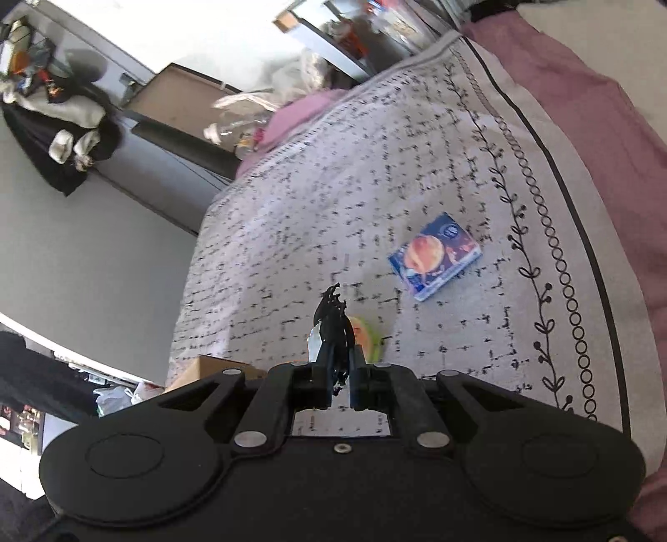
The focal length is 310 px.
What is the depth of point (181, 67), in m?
0.852
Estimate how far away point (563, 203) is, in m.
0.216
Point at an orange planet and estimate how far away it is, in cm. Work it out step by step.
Pixel: (425, 253)
Endpoints: (415, 271), (433, 236)
Span in pixels = √((433 - 415)² + (271 - 236)²) = 39 px
Real span ≈ 3.5 cm
Depth = focal length × real span / span in pixels = 310 × 3.5 / 39 = 27.8 cm
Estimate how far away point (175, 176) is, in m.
1.339
